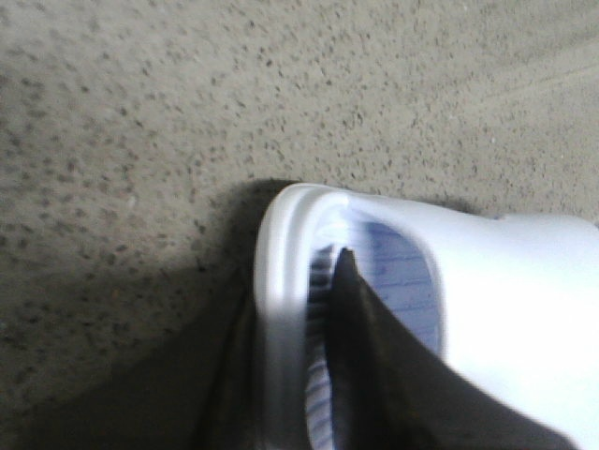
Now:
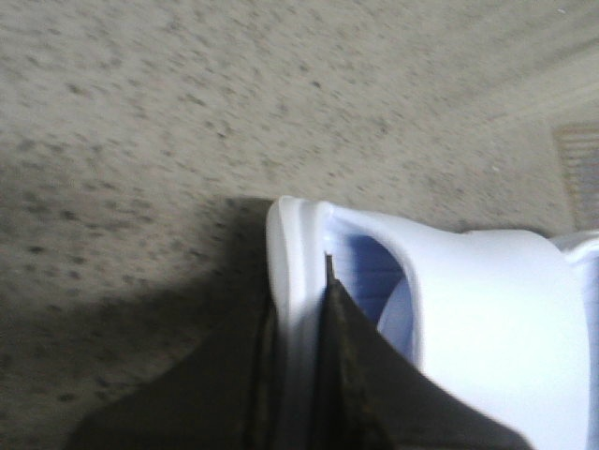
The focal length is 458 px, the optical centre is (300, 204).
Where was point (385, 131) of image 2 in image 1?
[536, 169]
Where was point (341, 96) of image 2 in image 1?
[508, 145]
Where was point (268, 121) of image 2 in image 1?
[467, 182]
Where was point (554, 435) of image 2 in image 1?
out of view
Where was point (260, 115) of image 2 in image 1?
[463, 179]
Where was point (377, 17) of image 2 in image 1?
[529, 60]
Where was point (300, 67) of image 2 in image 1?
[484, 127]
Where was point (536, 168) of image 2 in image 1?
out of view
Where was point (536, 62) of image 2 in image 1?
out of view
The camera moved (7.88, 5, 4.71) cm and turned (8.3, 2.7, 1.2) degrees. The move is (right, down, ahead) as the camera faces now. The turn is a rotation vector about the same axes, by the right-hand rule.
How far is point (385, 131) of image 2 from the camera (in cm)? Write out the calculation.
Match in image 1: (536, 169)
Lens distortion: small
Corrected for the turn = (536, 169) rotated by (-8.3, -2.7, -1.2) degrees = (509, 231)
Shift in x = 509 - 385 = 124 px
Pixels from centre = 509 - 300 = 209 px
Depth = (focal length · move right - pixels from centre · move ahead) / shift = (458 · 7.88 - 209 · 4.71) / 124 = (3609.04 - 984.39) / 124 = 2624.65 / 124 = 21.2 cm
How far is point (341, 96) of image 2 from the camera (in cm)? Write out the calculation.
Match in image 1: (508, 145)
Lens distortion: small
Corrected for the turn = (508, 145) rotated by (-8.3, -2.7, -1.2) degrees = (480, 208)
Shift in x = 480 - 341 = 139 px
Pixels from centre = 480 - 300 = 180 px
Depth = (focal length · move right - pixels from centre · move ahead) / shift = (458 · 7.88 - 180 · 4.71) / 139 = (3609.04 - 847.8) / 139 = 2761.24 / 139 = 19.9 cm
